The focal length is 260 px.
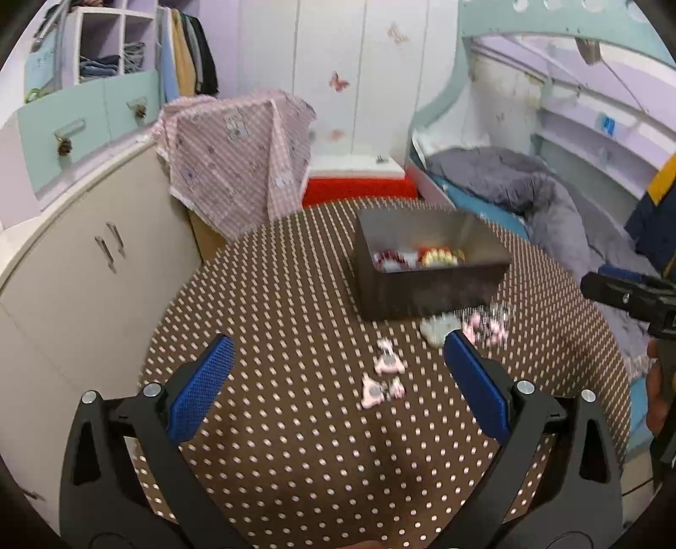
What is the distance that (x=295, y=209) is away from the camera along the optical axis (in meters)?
0.944

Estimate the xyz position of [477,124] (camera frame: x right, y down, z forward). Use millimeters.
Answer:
(987, -978, 1485)

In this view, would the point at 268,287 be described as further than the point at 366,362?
Yes

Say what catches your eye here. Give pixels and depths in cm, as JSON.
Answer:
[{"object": "metal tin", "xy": [426, 270], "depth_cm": 19.6}]

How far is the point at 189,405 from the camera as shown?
0.066 m

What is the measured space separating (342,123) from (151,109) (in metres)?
1.121

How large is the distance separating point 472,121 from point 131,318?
214.3cm

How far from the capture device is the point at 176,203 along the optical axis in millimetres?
907

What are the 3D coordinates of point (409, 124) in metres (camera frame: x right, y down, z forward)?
(0.461, -0.899, 1.503)

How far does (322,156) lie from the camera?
5.140ft

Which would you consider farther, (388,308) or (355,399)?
(388,308)

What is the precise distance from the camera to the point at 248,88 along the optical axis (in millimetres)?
1244

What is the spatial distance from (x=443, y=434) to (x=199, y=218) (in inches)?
44.97

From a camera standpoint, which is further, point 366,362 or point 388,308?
point 388,308

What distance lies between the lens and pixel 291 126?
3.585ft

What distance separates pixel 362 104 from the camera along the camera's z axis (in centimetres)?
140.4

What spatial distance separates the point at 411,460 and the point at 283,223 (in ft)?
1.035

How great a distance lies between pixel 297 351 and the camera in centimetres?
20.6
